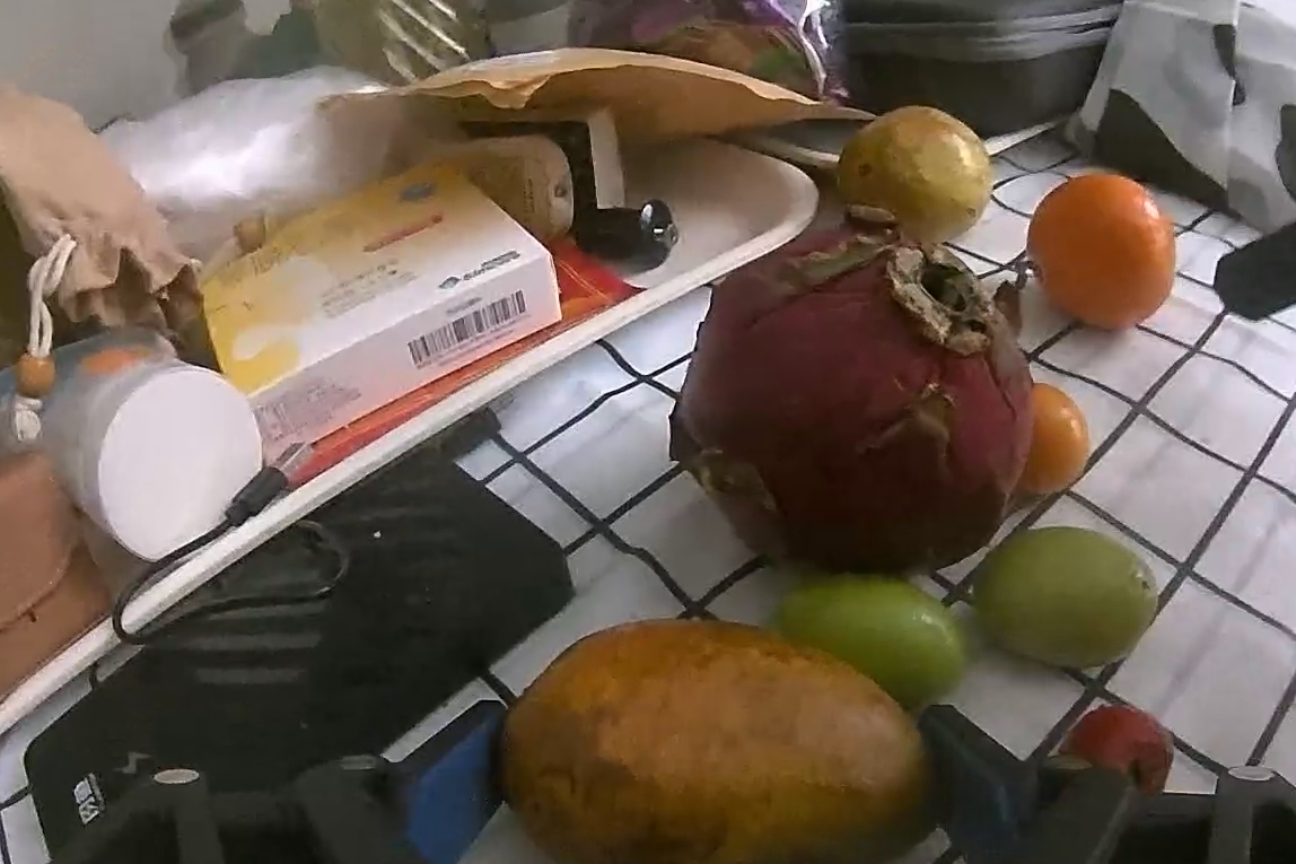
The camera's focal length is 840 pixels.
If the camera moved only as far as the yellow-green fruit at pixel (920, 167) is away, would it still fall short of the dark red dragon fruit at pixel (850, 412)?
Answer:
no
Which has less clearance from the photo's top edge, the dark red dragon fruit at pixel (850, 412) or the yellow-green fruit at pixel (920, 167)?
Answer:
the yellow-green fruit
